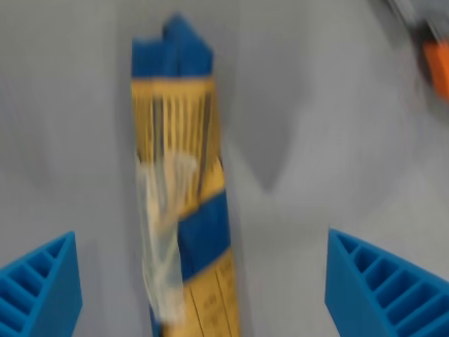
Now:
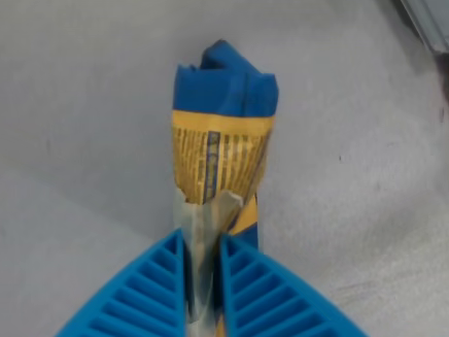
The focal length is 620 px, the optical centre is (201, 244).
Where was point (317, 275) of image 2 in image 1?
[303, 240]
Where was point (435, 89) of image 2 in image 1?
[409, 62]
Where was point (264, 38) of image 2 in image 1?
[251, 14]
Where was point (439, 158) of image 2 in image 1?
[414, 127]
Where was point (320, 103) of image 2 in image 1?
[304, 75]
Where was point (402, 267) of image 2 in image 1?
[382, 232]
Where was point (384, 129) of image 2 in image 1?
[363, 100]
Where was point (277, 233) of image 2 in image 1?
[265, 199]
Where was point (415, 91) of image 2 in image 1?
[391, 64]
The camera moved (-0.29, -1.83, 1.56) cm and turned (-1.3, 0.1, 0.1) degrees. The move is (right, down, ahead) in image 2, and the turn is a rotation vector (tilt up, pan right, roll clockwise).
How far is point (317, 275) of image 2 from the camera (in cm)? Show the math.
Same point in image 1: (303, 240)
Lens distortion: small
Without the rotation = (303, 240) rotated by (1.3, -0.1, -0.1) degrees = (302, 226)
Parallax in y = 226 - 275 = -49 px
Pixels from centre = 226 - 244 = -18 px
Depth = (focal length × move down - pixels from centre × move ahead) / parallax = (620 × (-1.83) - (-18) × 1.56) / (-49) = (-1134.6 - (-28.08)) / (-49) = -1106.52 / (-49) = 22.6 cm
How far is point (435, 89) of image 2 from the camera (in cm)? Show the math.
Same point in image 1: (409, 62)
Lens distortion: small
Without the rotation = (409, 62) rotated by (1.3, -0.1, -0.1) degrees = (409, 46)
Parallax in y = 46 - 89 = -43 px
Pixels from centre = 46 - 244 = -198 px
Depth = (focal length × move down - pixels from centre × move ahead) / parallax = (620 × (-1.83) - (-198) × 1.56) / (-43) = (-1134.6 - (-308.88)) / (-43) = -825.72 / (-43) = 19.2 cm
